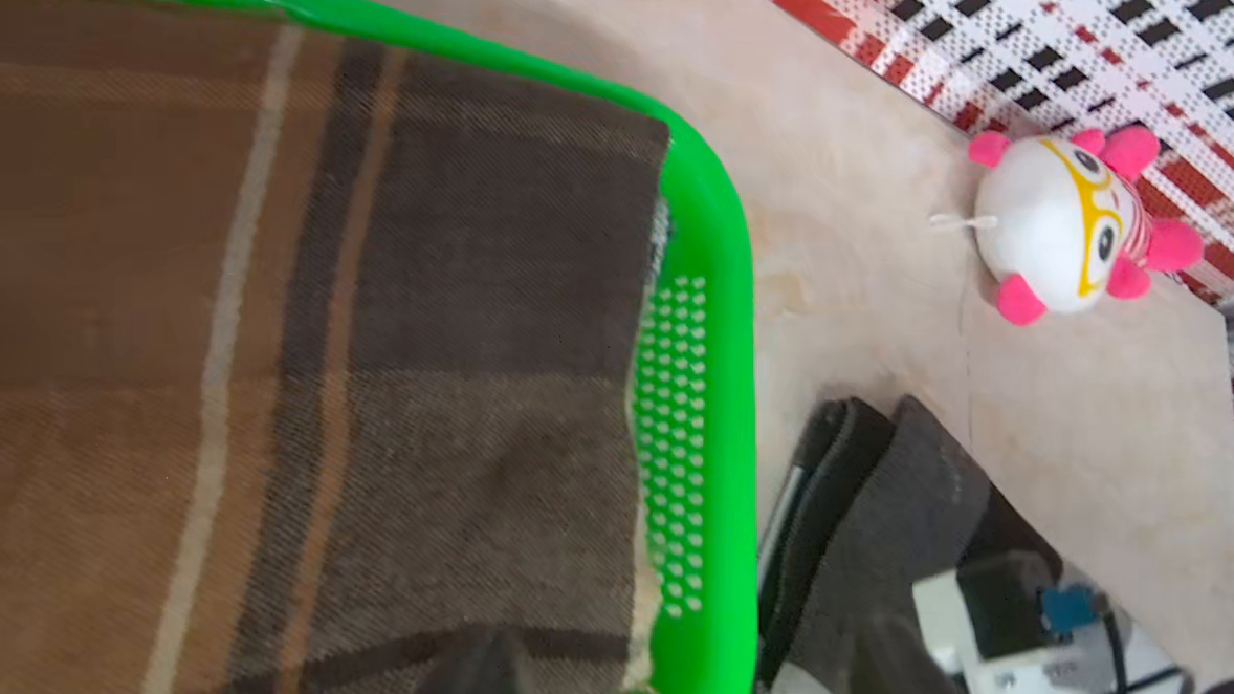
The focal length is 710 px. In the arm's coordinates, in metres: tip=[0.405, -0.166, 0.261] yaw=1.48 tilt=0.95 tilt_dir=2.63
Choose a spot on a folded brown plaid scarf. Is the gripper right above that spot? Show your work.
Folded brown plaid scarf: at (118, 338)
Spot straight below the gripper: (427, 596)
Error right in the picture: about -0.094 m
Error up in the picture: about 0.066 m
Picture right, in the arm's axes = (cos(yaw), sin(yaw)) = (cos(1.48), sin(1.48)) = (0.091, 0.996)
Picture up, in the arm's axes = (-sin(yaw), cos(yaw)) = (-0.996, 0.091)
Move = error right * picture right + error up * picture up = -0.094 * (0.091, 0.996) + 0.066 * (-0.996, 0.091) = (-0.074, -0.088) m
Goal = tip + move = (0.405, -0.166) + (-0.074, -0.088) = (0.331, -0.254) m
Distance to move = sqrt((-0.074)^2 + (-0.088)^2) = 0.115 m
Lined up (within 0.02 m)? 0.115 >= 0.02, so no
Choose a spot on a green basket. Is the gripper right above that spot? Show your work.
Green basket: at (718, 252)
Spot straight below the gripper: (427, 596)
Error right in the picture: about 0.113 m
Error up in the picture: about 0.132 m
Picture right, in the arm's axes = (cos(yaw), sin(yaw)) = (cos(1.48), sin(1.48)) = (0.091, 0.996)
Picture up, in the arm's axes = (-sin(yaw), cos(yaw)) = (-0.996, 0.091)
Move = error right * picture right + error up * picture up = 0.113 * (0.091, 0.996) + 0.132 * (-0.996, 0.091) = (-0.121, 0.125) m
Goal = tip + move = (0.405, -0.166) + (-0.121, 0.125) = (0.284, -0.041) m
Distance to move = sqrt((-0.121)^2 + 0.125^2) = 0.174 m
Lined up (within 0.02 m)? 0.174 >= 0.02, so no
